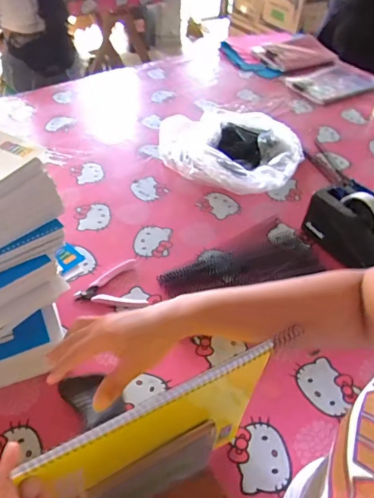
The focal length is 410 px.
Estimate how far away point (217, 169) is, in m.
0.901
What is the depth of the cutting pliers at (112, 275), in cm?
68.4
